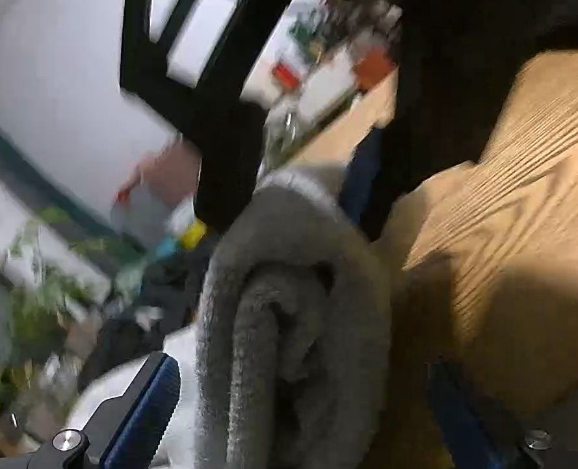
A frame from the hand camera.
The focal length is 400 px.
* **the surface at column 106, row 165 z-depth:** 104.5 inches
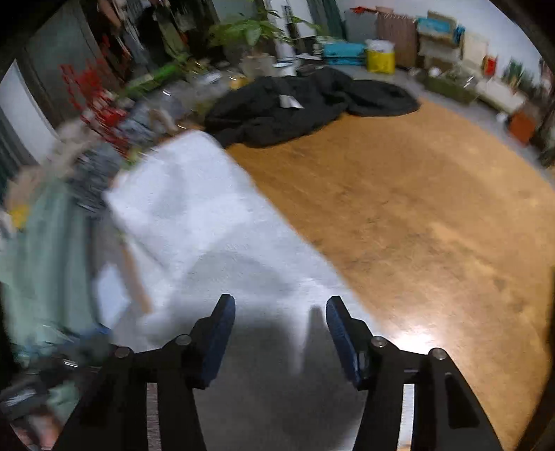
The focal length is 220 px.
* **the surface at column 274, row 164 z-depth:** 10.6 inches
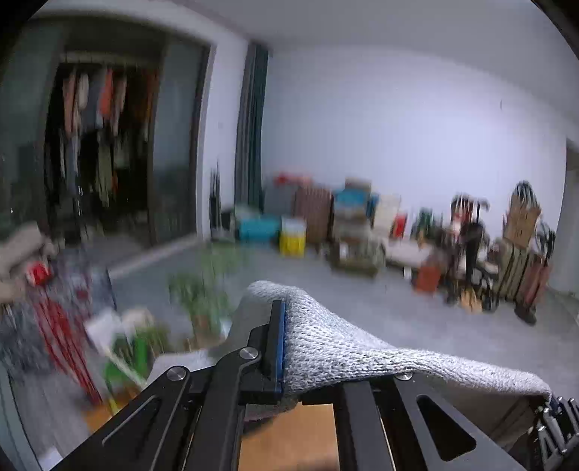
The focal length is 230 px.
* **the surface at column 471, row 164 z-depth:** 70.6 inches
